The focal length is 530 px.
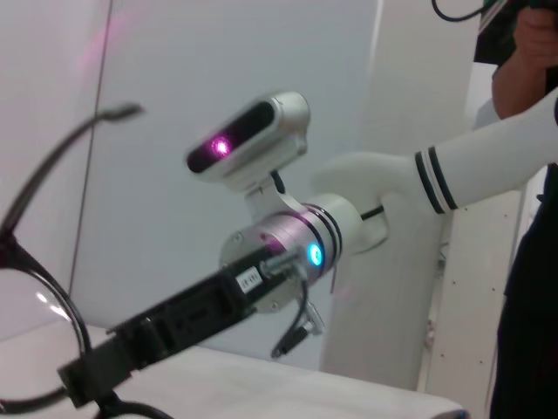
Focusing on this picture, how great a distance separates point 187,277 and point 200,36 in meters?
0.351

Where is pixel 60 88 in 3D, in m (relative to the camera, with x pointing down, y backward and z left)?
(-0.162, -0.702, 0.279)

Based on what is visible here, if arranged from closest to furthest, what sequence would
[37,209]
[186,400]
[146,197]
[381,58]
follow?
1. [186,400]
2. [37,209]
3. [146,197]
4. [381,58]

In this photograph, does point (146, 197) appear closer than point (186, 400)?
No

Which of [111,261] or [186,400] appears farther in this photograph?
[111,261]

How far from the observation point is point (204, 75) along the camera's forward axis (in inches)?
30.41

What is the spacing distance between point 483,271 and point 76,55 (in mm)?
1482

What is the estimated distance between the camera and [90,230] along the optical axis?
0.802 meters

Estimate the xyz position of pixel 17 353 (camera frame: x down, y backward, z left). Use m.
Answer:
(0.169, -0.636, 0.304)

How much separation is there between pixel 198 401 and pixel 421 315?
52.41 inches

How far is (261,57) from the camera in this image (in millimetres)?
759

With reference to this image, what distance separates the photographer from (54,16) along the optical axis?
0.667m

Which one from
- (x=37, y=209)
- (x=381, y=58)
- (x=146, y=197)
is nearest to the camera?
(x=37, y=209)

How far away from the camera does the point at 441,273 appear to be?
178.1 cm

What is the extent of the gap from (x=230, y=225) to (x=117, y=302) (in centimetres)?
20.8

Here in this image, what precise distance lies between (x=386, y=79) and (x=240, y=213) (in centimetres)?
107.1

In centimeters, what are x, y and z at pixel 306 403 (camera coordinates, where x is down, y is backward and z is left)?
(22.7, -63.2, -3.9)

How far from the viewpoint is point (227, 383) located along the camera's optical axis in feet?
2.150

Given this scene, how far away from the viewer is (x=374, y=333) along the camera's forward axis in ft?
5.659

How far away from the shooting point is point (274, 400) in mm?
628

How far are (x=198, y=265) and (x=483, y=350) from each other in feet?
4.403

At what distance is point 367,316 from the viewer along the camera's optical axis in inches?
67.20

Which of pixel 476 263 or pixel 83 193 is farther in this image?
pixel 476 263
